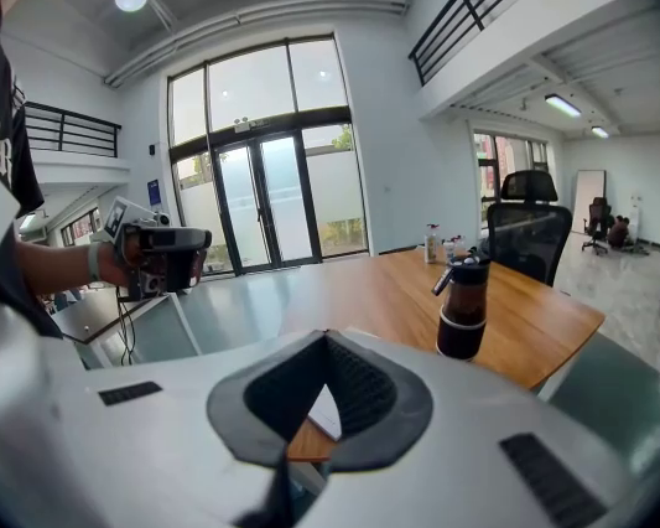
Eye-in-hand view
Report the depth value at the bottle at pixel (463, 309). It's 0.295 metres away.
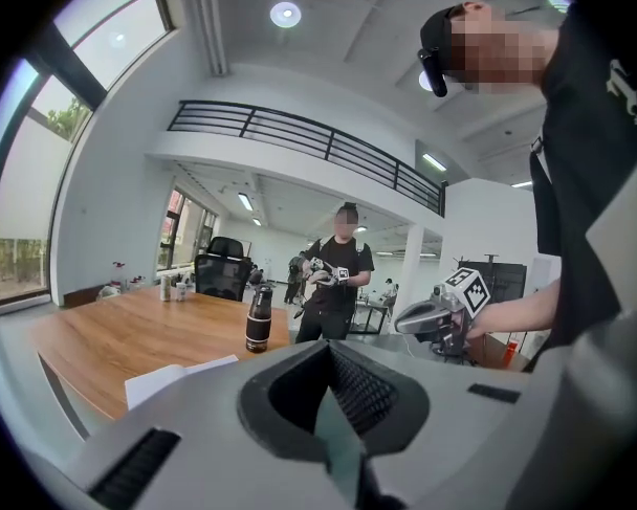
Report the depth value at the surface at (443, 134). It's 3.302 metres away.
